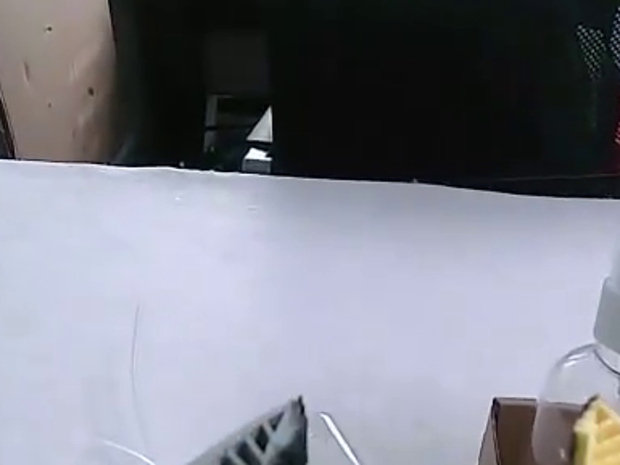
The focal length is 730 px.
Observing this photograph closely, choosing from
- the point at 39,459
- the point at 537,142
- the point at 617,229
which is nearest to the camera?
the point at 39,459

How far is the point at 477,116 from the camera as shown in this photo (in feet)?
2.229

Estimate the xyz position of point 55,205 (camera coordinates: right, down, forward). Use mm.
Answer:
(-174, -18, 518)

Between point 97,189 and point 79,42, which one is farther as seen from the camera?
point 79,42

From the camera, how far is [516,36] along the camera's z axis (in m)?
0.624

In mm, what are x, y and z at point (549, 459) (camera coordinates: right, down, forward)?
(78, 74, 230)

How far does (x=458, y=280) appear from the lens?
44.6 cm

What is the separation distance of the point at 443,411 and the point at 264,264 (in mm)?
159

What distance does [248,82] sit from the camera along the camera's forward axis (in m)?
2.237

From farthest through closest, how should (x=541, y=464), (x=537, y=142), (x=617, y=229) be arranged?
1. (x=537, y=142)
2. (x=617, y=229)
3. (x=541, y=464)

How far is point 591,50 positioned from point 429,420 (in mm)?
428

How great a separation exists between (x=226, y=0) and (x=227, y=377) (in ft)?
6.197

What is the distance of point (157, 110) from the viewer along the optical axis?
2149 millimetres

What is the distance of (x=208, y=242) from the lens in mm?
481

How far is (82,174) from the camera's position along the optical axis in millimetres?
556

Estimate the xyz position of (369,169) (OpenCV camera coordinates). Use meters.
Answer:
(0.060, -0.063, 0.728)

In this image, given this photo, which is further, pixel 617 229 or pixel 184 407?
pixel 617 229

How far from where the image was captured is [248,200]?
0.529 metres

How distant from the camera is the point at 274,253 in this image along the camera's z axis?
1.545ft

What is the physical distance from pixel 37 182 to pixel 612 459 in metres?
0.504

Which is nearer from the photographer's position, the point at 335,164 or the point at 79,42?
the point at 335,164

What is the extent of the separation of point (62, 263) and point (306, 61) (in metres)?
0.305

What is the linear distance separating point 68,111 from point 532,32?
1195mm
